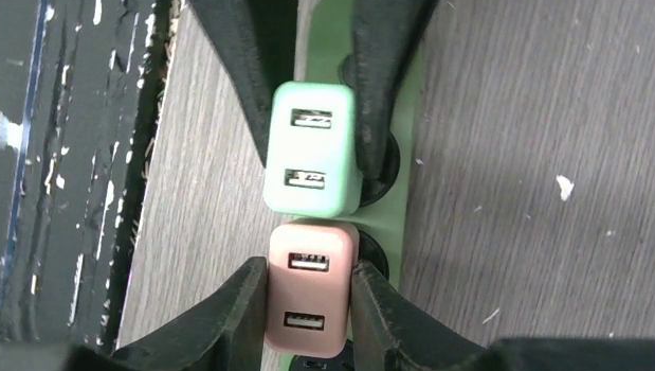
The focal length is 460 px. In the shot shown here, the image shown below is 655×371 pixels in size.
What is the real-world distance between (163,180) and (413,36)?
155 millimetres

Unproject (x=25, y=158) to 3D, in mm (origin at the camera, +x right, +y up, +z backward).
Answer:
(-158, 14, -235)

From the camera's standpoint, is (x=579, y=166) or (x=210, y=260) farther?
(x=210, y=260)

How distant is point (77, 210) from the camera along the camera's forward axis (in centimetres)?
23.2

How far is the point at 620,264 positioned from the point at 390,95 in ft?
0.463

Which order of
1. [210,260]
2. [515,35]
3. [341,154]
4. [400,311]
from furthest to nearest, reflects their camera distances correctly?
1. [210,260]
2. [515,35]
3. [341,154]
4. [400,311]

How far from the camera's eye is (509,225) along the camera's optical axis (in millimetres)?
203

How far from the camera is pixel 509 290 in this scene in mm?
203

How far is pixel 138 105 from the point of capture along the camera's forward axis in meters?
0.227

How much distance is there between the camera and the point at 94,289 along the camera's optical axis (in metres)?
0.231

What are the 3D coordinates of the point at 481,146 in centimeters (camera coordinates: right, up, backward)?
(6.8, 1.7, -20.5)

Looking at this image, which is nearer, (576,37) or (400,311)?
(400,311)

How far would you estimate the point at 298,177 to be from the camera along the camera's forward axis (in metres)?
0.138

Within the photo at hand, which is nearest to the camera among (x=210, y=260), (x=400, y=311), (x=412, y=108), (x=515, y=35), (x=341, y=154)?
(x=400, y=311)

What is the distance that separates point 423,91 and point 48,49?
7.44 inches

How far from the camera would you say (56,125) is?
0.770 feet

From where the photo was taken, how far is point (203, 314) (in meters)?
0.094

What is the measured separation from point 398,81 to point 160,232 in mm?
153

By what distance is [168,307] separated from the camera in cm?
22.6

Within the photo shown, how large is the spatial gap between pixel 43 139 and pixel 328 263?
7.20 inches

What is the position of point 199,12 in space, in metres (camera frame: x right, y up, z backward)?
(-0.032, 0.044, -0.117)

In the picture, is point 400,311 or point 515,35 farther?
point 515,35

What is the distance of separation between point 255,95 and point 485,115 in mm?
114
